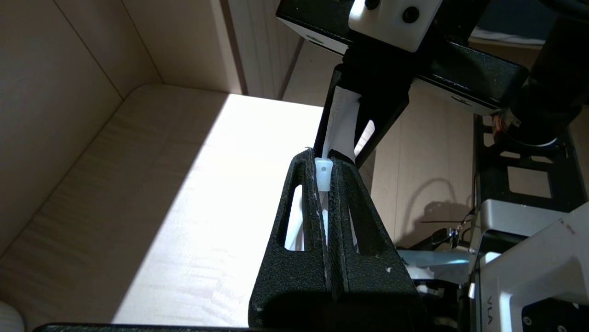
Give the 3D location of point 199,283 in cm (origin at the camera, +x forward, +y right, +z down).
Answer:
(28.3, -9.1, 10.7)

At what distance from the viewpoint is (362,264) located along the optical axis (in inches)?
3.04

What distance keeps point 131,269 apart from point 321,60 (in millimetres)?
1620

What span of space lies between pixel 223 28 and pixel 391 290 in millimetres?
346

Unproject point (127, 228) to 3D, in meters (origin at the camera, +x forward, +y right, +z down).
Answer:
(0.318, -0.179, 0.060)

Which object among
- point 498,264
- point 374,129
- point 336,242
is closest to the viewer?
point 336,242

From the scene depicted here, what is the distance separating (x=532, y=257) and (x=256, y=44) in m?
0.980

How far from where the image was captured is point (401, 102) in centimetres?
15.0

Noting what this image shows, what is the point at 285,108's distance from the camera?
0.403 meters

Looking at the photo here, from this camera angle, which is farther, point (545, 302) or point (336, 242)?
point (545, 302)

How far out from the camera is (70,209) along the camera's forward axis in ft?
1.094

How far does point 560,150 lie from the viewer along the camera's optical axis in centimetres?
49.8

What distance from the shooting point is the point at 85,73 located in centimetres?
36.2

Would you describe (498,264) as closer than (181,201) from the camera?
No

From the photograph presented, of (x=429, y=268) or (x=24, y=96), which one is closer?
(x=24, y=96)

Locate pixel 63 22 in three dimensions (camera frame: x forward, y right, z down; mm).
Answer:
(324, -253, -162)

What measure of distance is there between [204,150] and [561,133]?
56.2cm

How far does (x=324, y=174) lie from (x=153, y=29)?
1.174 ft

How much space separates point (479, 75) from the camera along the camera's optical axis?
0.141 m

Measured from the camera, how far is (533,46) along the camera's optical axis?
3.682 ft

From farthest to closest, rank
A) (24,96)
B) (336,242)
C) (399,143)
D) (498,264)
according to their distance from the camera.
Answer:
(399,143) > (498,264) > (24,96) > (336,242)

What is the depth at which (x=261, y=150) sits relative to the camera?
1.203 feet
